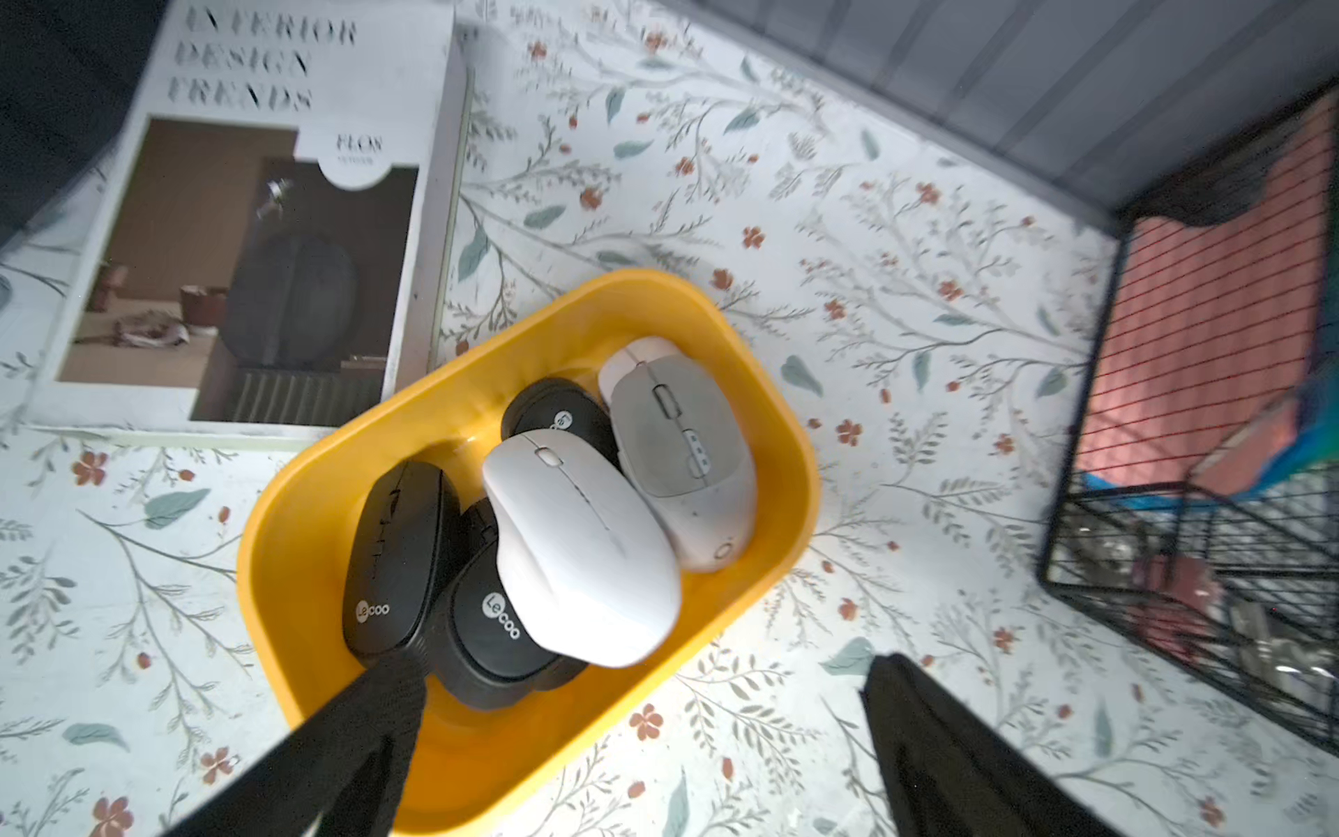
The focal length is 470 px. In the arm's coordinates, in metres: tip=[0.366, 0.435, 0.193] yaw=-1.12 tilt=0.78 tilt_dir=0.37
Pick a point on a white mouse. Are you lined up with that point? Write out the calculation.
White mouse: at (588, 570)
Going straight down, the gripper lands at: (633, 627)
Gap right in the picture ≈ -0.018 m
Gap up in the picture ≈ 0.020 m
Picture right, in the arm's axes = (cos(yaw), sin(yaw)) = (cos(-1.12), sin(-1.12)) = (0.436, -0.900)
Picture up, in the arm's axes = (-sin(yaw), cos(yaw)) = (0.900, 0.436)
Move = gap right * picture right + gap up * picture up = -0.018 * (0.436, -0.900) + 0.020 * (0.900, 0.436) = (0.010, 0.025) m
Target = tip + move = (0.366, 0.435) + (0.010, 0.025) = (0.376, 0.460) m
Distance to move = sqrt(0.010^2 + 0.025^2) = 0.027 m
Lined up (within 0.02 m)? 0.027 >= 0.02, so no
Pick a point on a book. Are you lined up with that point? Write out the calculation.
Book: at (248, 318)
Going straight down, the gripper lands at: (633, 627)
Gap right in the picture ≈ -0.205 m
Gap up in the picture ≈ 0.137 m
Picture right, in the arm's axes = (cos(yaw), sin(yaw)) = (cos(-1.12), sin(-1.12)) = (0.436, -0.900)
Picture up, in the arm's axes = (-sin(yaw), cos(yaw)) = (0.900, 0.436)
Move = gap right * picture right + gap up * picture up = -0.205 * (0.436, -0.900) + 0.137 * (0.900, 0.436) = (0.034, 0.244) m
Target = tip + move = (0.366, 0.435) + (0.034, 0.244) = (0.400, 0.679) m
Distance to move = sqrt(0.034^2 + 0.244^2) = 0.246 m
Lined up (within 0.02 m)? 0.246 >= 0.02, so no
